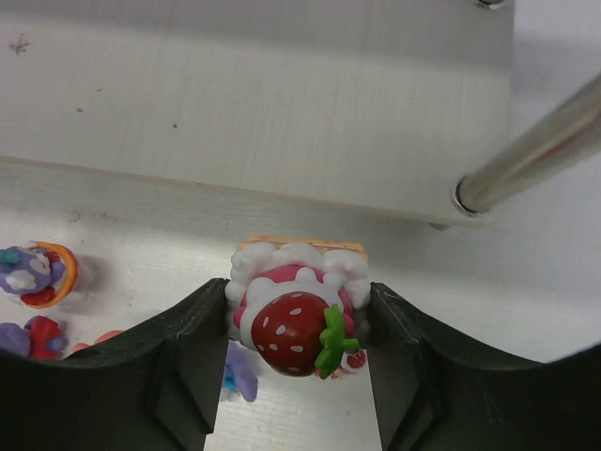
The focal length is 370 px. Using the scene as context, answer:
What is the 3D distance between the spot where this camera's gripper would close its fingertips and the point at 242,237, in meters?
0.167

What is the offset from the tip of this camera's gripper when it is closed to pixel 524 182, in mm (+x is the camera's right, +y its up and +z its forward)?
(114, 39, 30)

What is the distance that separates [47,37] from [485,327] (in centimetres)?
40.8

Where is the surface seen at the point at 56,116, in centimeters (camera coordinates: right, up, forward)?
(-17.7, 7.9, 26.8)

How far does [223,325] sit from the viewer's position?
12.7 cm

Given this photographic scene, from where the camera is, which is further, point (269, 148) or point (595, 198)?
point (595, 198)

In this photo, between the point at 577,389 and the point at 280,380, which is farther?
the point at 280,380

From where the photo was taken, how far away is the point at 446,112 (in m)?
0.255

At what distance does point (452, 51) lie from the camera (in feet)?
0.866

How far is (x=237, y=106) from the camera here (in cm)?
26.3

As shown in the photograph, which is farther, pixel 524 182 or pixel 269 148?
pixel 269 148

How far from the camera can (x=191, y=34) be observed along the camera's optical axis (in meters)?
0.276

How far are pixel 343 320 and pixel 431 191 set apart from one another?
0.547ft

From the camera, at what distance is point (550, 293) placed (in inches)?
11.47

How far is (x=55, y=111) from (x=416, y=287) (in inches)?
12.05

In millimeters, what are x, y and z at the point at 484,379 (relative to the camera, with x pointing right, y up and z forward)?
(25, -21, 50)

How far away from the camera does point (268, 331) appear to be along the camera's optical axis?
10.3 centimetres

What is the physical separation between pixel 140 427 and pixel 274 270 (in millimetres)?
64

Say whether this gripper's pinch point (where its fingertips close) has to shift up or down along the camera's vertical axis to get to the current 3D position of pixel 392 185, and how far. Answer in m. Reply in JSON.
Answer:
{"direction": "up", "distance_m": 0.045}

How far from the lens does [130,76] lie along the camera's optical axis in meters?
0.272

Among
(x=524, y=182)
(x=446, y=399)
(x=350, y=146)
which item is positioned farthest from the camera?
(x=350, y=146)

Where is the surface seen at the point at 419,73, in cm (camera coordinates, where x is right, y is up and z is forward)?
(8.6, 10.7, 26.2)

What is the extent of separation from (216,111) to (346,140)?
0.095 metres

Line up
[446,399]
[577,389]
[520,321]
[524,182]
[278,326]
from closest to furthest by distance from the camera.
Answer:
[577,389] < [446,399] < [278,326] < [524,182] < [520,321]

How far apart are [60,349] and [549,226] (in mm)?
411

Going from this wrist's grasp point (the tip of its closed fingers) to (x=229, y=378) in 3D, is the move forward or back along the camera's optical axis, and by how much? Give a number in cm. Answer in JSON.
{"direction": "forward", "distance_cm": 8.3}

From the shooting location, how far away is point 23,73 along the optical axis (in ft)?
0.906
